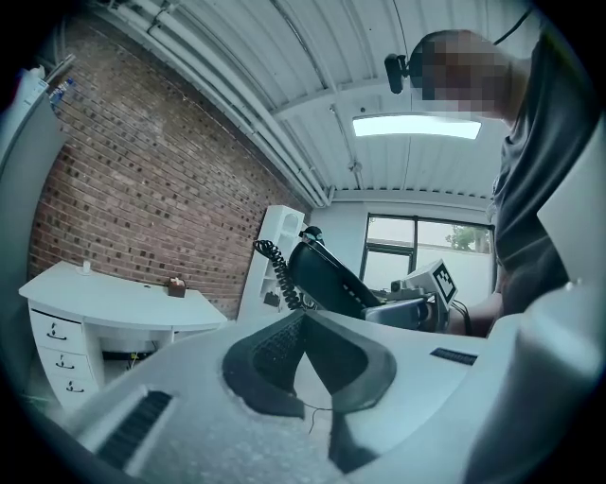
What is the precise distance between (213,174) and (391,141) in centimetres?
215.2

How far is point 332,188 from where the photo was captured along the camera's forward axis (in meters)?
2.804

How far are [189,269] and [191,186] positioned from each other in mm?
780

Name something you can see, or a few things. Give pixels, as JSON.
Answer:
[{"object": "handset", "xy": [328, 277]}]

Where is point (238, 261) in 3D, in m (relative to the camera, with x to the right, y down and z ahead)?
(-0.773, 0.274, 1.627)

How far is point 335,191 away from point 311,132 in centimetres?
139.1

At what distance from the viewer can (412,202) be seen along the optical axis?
2163 millimetres

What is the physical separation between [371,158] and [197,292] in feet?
9.016

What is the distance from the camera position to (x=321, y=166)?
2.283 metres

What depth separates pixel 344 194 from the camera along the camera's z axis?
277.8cm

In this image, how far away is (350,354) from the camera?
0.062 meters

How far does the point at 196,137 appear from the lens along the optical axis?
1006 millimetres

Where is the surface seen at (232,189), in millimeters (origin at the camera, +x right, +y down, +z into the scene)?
(-782, -553, 1463)

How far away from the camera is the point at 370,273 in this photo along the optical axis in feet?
8.137

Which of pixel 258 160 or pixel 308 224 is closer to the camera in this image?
pixel 258 160

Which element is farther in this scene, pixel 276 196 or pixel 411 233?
pixel 411 233

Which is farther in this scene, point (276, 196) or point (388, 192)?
point (388, 192)

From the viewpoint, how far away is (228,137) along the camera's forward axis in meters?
1.297
